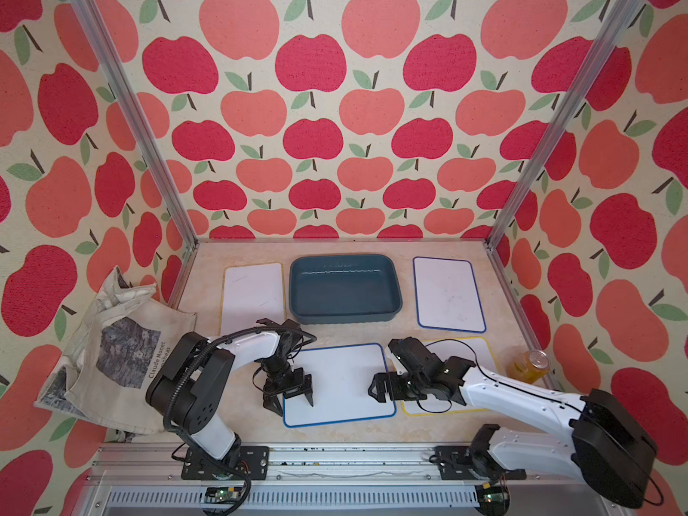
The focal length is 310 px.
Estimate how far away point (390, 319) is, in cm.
100.5
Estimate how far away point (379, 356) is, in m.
0.914
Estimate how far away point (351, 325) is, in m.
0.993
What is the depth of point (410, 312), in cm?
102.9
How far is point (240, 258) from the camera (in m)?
1.180
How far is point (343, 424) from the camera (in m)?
0.805
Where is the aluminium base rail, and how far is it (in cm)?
(112, 486), 72.9 cm
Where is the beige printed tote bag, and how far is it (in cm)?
(127, 339), 82.2 cm
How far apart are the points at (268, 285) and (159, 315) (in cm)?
34.3
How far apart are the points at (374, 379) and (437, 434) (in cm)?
22.1
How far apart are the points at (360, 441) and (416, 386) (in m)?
0.227
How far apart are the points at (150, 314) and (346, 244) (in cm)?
71.1
